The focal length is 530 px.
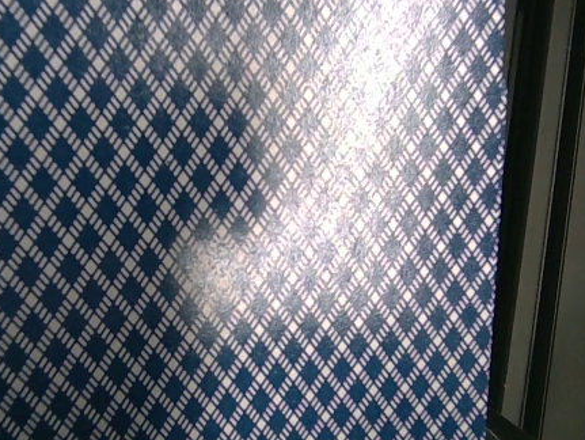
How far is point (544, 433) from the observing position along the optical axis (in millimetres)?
230

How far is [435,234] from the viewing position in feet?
0.221

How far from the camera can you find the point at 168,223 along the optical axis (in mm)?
59

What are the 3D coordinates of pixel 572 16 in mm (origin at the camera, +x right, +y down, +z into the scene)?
(127, -92, 251)

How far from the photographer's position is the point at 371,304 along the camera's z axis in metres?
0.066

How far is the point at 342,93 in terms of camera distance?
63 millimetres

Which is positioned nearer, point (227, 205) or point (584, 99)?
point (227, 205)

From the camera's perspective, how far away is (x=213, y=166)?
2.35 inches

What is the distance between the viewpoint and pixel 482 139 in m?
0.068

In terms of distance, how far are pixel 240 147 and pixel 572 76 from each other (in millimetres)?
236

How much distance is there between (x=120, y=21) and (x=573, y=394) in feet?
0.804

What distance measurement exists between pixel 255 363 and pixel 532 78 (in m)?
0.233

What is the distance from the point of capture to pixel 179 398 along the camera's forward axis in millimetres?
61

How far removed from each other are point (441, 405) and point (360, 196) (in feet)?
0.099

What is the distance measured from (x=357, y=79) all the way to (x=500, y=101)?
1.9cm

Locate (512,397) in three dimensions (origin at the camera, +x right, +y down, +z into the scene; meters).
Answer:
(0.094, 0.076, 0.230)

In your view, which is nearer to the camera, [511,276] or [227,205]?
[227,205]

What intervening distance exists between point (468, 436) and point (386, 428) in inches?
0.49

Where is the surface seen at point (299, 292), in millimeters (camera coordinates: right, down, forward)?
(1, 9, 63)

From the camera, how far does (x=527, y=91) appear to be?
250 millimetres

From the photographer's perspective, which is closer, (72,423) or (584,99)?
(72,423)
